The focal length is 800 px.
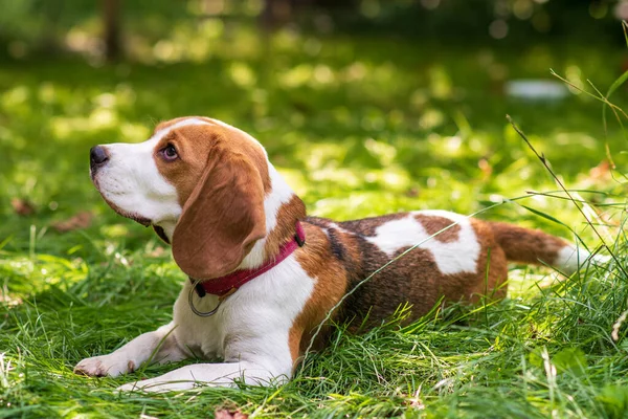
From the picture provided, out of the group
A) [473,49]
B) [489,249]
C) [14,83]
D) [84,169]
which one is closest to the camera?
[489,249]

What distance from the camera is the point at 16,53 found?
50.9 feet

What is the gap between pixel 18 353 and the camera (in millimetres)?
3203

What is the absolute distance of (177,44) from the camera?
1752cm

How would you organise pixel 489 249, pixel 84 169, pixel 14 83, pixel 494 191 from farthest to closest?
1. pixel 14 83
2. pixel 84 169
3. pixel 494 191
4. pixel 489 249

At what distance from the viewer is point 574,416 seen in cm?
256

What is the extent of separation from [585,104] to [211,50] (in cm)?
837

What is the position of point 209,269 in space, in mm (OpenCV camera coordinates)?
(-395, 228, 3035)

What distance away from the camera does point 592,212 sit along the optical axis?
3994mm

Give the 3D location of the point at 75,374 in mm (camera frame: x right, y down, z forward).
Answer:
(-940, 651, 3160)

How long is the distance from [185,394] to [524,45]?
15197 mm

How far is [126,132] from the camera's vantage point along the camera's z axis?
870 cm

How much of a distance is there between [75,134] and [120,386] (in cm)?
617

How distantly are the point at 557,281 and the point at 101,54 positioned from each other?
1401 cm

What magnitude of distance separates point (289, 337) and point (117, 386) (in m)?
0.69

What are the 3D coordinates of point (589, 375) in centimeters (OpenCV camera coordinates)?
(98, 59, 286)

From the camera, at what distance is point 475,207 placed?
5531mm

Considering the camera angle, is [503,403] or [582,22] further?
[582,22]

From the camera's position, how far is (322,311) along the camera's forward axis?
133 inches

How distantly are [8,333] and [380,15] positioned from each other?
17.5m

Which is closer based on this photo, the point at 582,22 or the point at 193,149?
the point at 193,149

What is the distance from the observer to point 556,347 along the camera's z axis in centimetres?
318
